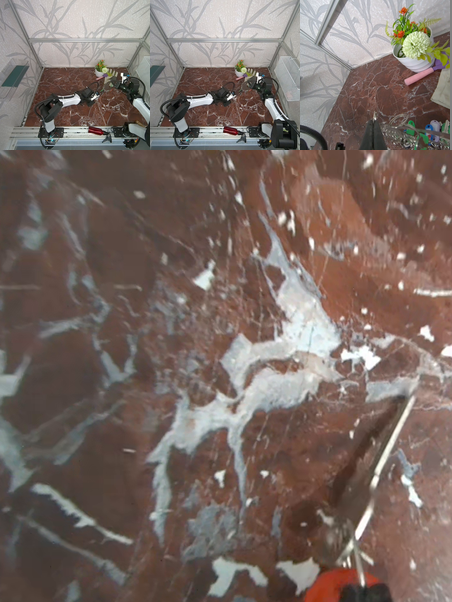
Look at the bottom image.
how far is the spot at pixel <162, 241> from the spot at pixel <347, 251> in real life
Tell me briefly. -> Roughly 6.3 centimeters.
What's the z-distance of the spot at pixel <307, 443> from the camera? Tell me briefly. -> The spot at pixel <307, 443> sits about 13.8 centimeters away.
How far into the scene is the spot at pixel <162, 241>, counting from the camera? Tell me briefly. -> I'd estimate 16.0 centimeters.
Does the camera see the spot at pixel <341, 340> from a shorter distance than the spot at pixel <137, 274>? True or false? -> true
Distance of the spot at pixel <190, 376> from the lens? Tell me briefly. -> It's roughly 15.1 centimeters from the lens.
